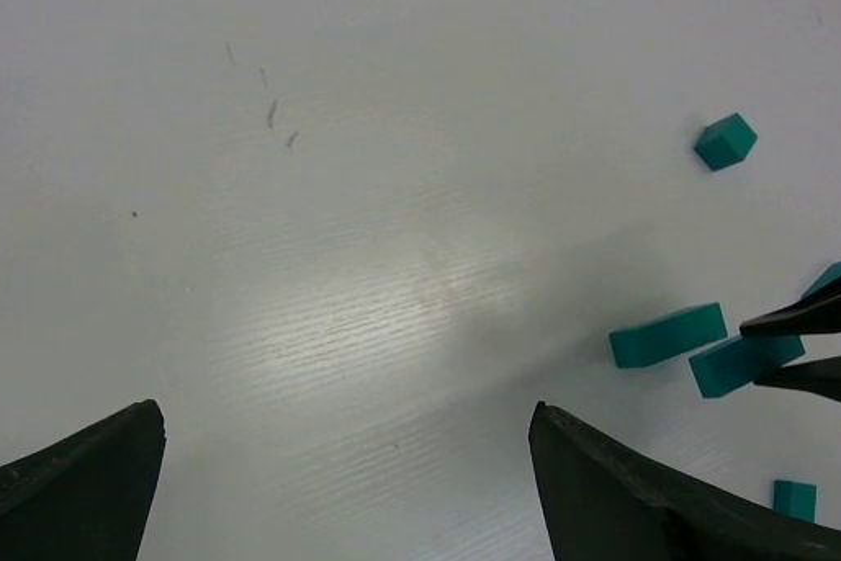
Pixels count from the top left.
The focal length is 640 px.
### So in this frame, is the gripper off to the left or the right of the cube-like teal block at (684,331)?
left

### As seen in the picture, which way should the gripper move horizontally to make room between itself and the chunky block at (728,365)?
left

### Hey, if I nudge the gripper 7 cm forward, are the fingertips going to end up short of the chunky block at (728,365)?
yes

